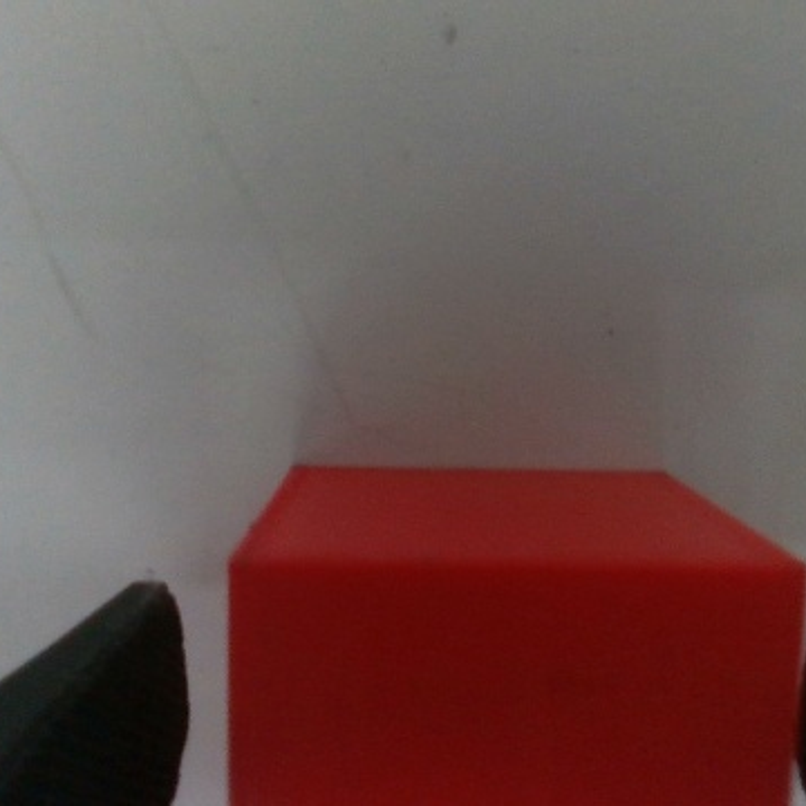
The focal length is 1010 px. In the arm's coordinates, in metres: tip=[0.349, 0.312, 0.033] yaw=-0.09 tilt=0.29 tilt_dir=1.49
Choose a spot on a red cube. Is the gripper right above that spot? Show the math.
Red cube: pixel (513, 630)
Going straight down, the gripper lands at: (489, 671)
Gap right in the image ≈ 0.001 m
Gap up in the image ≈ 0.011 m
Image right, in the arm's axes = (cos(yaw), sin(yaw)) = (cos(-0.09), sin(-0.09)) = (0.996, -0.090)
Image up, in the arm's axes = (-sin(yaw), cos(yaw)) = (0.090, 0.996)
Move = gap right × image right + gap up × image up = 0.001 × (0.996, -0.090) + 0.011 × (0.090, 0.996) = (0.002, 0.011) m
New position = tip + move = (0.349, 0.312) + (0.002, 0.011) = (0.351, 0.323) m
Length of the move = √(0.002² + 0.011²) = 0.011 m
Lined up (within 0.02 m)? 0.011 < 0.02, so yes
